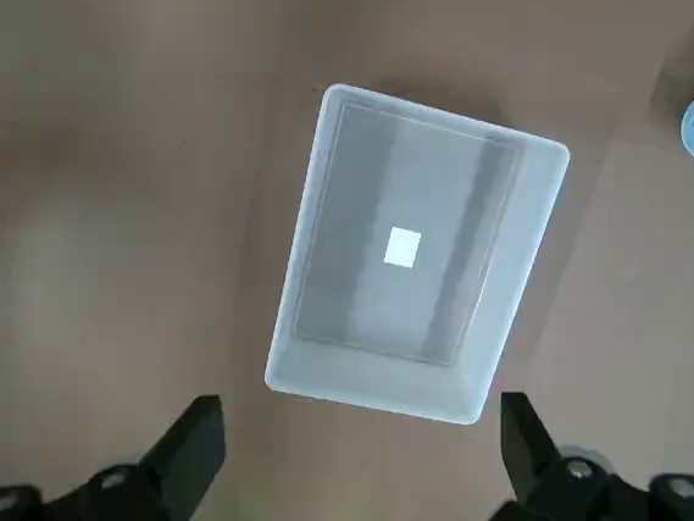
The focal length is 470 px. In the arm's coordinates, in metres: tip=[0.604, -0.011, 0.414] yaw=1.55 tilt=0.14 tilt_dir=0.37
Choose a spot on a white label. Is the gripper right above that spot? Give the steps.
White label: pixel (403, 243)
Going straight down, the gripper lands at: (366, 191)
Error right in the image: about 0.042 m
Error up in the image: about -0.064 m
Image right, in the arm's axes = (cos(yaw), sin(yaw)) = (cos(1.55), sin(1.55)) = (0.021, 1.000)
Image up, in the arm's axes = (-sin(yaw), cos(yaw)) = (-1.000, 0.021)
Move = error right * image right + error up * image up = 0.042 * (0.021, 1.000) + (-0.064) * (-1.000, 0.021) = (0.065, 0.041) m
Goal = tip + move = (0.604, -0.011) + (0.065, 0.041) = (0.669, 0.030) m
Distance to move = sqrt(0.065^2 + 0.041^2) = 0.077 m
Lined up (within 0.02 m)? 0.077 >= 0.02, so no
